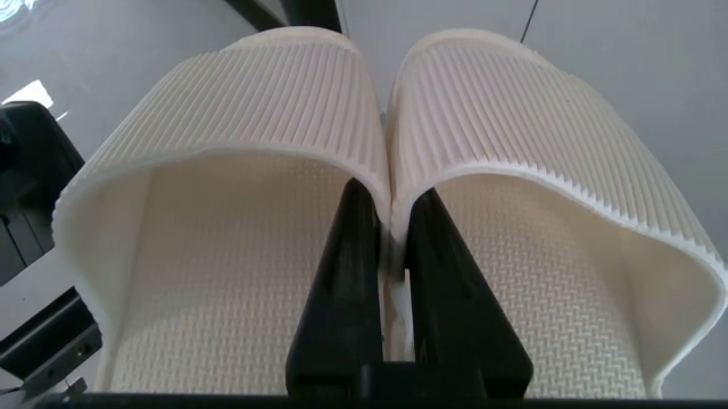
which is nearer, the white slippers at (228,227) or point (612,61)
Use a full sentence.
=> For the white slippers at (228,227) versus point (612,61), closer to the camera is the white slippers at (228,227).
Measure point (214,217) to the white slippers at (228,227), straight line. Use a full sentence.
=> The real-world distance between point (214,217) and the white slippers at (228,227) is approximately 0.008 meters.
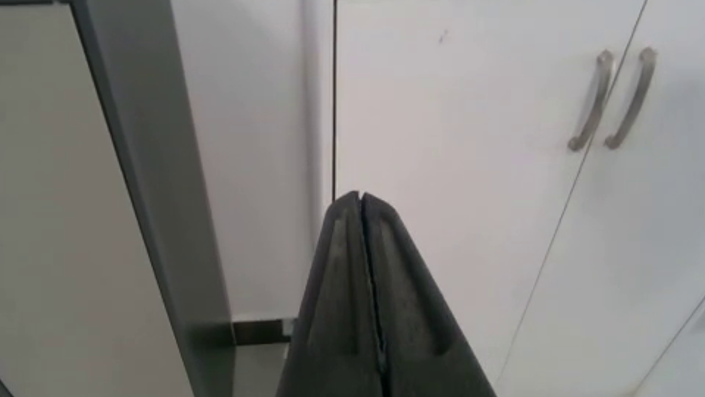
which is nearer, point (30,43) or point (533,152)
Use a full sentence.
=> For point (30,43) versus point (533,152), closer to the camera is point (30,43).
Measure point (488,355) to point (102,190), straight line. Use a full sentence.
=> The real-world distance between point (488,355) and point (102,190) is approximately 0.300 meters.
